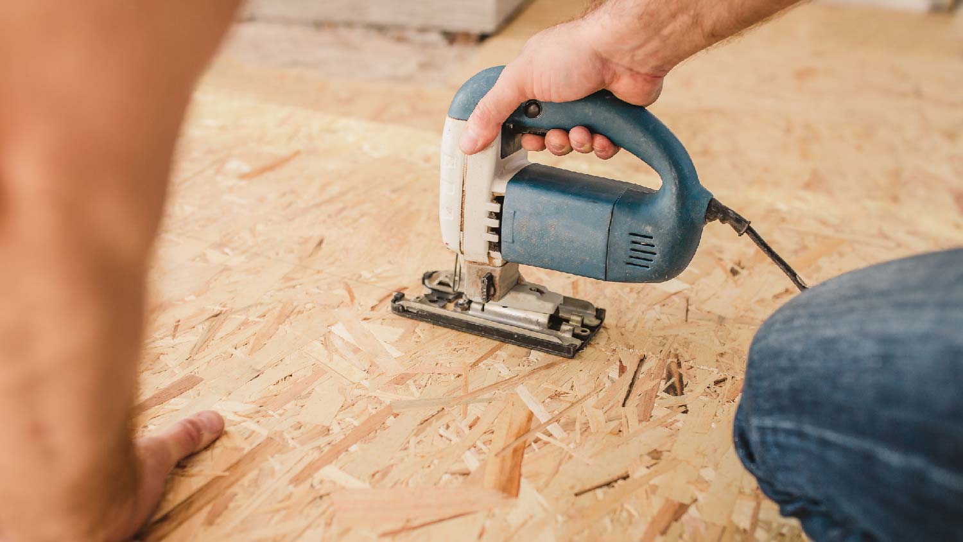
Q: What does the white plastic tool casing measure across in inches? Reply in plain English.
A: The white plastic tool casing measures 1.9 in across.
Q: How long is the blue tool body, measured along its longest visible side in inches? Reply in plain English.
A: The physical length of the blue tool body comes to roughly 8.1 in.
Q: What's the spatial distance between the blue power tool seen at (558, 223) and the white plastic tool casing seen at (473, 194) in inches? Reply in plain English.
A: Going straight from the blue power tool seen at (558, 223) to the white plastic tool casing seen at (473, 194) covers 2.7 in.
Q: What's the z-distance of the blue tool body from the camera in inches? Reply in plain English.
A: The blue tool body is at a depth of 33.1 in.
